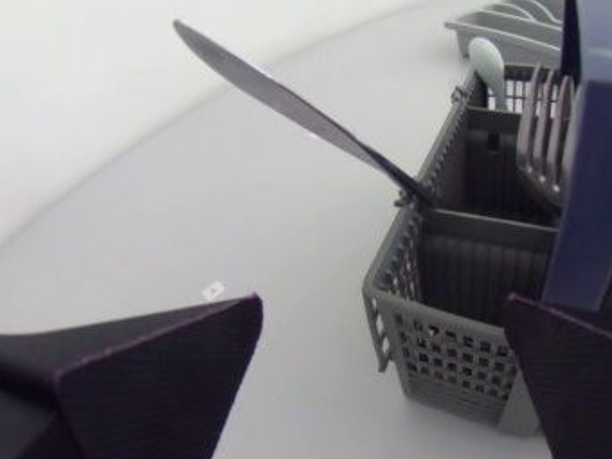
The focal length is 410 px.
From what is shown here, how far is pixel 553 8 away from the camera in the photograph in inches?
22.80

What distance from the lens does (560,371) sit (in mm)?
70

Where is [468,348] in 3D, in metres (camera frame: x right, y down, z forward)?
(0.065, 0.050, 0.154)

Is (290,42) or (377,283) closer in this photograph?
(377,283)

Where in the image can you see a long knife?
(303, 110)

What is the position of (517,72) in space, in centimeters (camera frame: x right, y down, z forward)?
(15.1, -11.6, 25.3)

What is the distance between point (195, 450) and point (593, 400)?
78mm

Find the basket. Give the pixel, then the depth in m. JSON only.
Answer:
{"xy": [486, 272], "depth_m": 0.191}

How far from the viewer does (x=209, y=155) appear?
50.7 cm

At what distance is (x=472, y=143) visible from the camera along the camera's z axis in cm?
24.7

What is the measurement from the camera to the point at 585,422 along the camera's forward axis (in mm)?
57

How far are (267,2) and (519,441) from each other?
28.03 inches

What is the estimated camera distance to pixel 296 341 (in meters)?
0.283

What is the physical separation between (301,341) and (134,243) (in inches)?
9.36

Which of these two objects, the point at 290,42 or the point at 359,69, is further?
the point at 290,42

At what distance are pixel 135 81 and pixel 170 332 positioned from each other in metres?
0.607

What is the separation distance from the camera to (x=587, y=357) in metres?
0.059

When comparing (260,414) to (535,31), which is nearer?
(260,414)

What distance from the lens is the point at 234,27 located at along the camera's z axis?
2.054 feet
